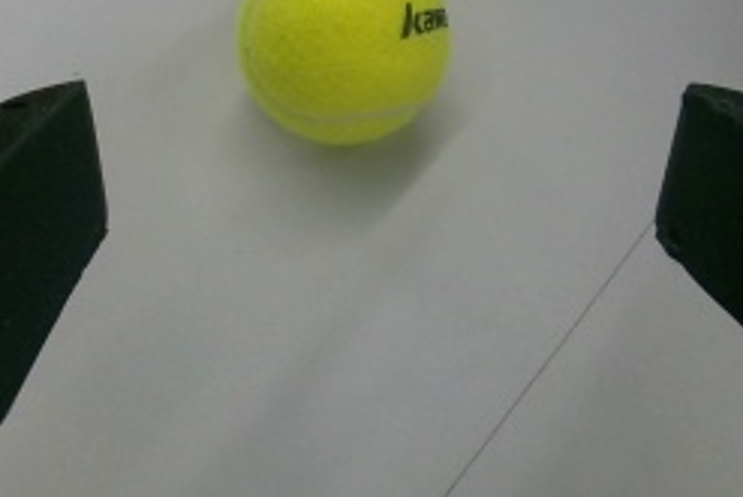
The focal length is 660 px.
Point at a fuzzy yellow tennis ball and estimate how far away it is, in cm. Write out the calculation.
Position in the image: (341, 19)
Endpoints: (239, 36), (449, 36)
Size in the image = 449 - 239 = 210 px
True size ~ 6.1 cm
Distance from the camera = focal length * true size / size in the image = 660 * 6.1 / 210 = 19.2 cm
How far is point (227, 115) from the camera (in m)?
0.230
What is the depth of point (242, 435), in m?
0.180
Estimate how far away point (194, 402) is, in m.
0.183
